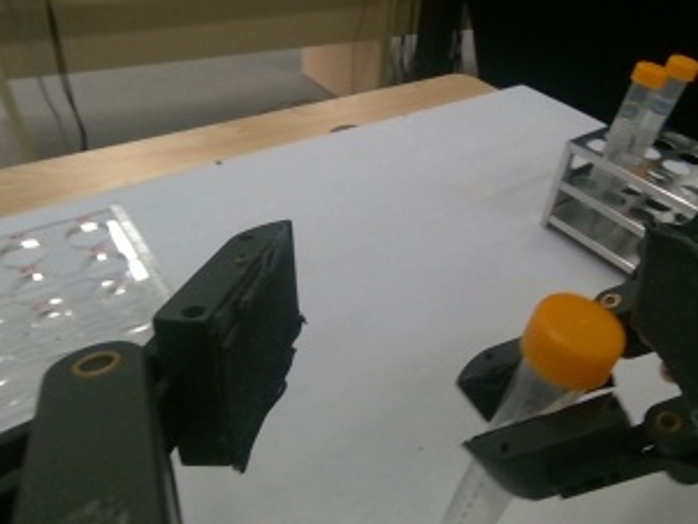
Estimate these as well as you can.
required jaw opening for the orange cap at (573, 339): 19 mm
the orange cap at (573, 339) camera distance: 108 mm
